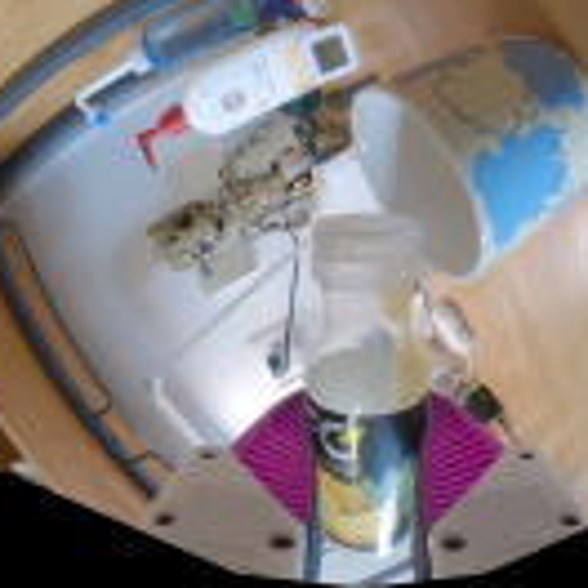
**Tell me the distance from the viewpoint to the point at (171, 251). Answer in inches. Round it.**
16 inches.

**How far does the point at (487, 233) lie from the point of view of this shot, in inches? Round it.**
4 inches.

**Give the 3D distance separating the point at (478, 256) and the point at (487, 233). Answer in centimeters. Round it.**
1 centimeter.

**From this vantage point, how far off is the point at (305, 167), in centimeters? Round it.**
43 centimeters.

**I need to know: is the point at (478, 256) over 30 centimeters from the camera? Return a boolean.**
False

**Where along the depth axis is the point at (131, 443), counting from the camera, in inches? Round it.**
23 inches.

